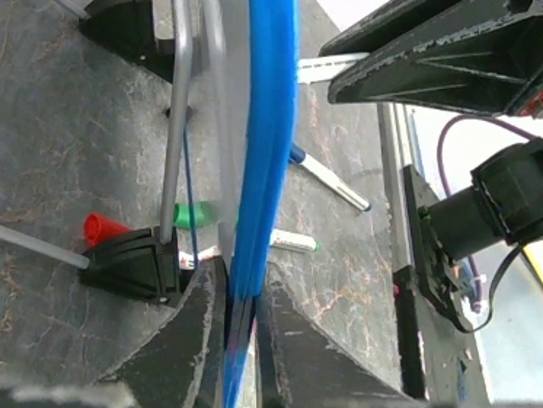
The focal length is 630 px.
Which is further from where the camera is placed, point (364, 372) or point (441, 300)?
point (441, 300)

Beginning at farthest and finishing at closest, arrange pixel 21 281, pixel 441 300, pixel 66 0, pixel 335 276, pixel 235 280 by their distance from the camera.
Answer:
pixel 441 300 > pixel 335 276 > pixel 66 0 > pixel 21 281 > pixel 235 280

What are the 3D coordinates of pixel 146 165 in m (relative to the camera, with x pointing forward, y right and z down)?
(0.326, -0.066, -0.020)

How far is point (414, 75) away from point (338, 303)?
20.8 centimetres

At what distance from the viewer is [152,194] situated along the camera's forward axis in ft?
1.043

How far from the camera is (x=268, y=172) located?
98mm

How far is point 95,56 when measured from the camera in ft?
1.099

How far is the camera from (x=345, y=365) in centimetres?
8.7

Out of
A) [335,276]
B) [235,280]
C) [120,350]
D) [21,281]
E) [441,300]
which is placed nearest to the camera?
[235,280]

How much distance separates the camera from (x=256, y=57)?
0.088m

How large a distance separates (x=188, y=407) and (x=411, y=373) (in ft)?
1.434

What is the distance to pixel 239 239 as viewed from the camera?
110 mm

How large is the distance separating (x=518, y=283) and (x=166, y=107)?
0.717m

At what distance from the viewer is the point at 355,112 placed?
0.673 meters

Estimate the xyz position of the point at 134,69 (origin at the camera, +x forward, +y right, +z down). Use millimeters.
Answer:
(360, -79, -78)

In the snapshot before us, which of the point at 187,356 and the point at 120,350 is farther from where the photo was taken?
the point at 120,350

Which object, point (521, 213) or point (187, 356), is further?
point (521, 213)

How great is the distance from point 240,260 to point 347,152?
1.589 feet

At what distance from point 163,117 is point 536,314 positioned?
74.6cm

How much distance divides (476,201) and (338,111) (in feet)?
0.524

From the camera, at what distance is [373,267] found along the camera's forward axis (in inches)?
20.07

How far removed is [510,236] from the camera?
598 mm

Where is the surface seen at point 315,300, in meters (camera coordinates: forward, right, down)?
(0.404, 0.027, 0.061)
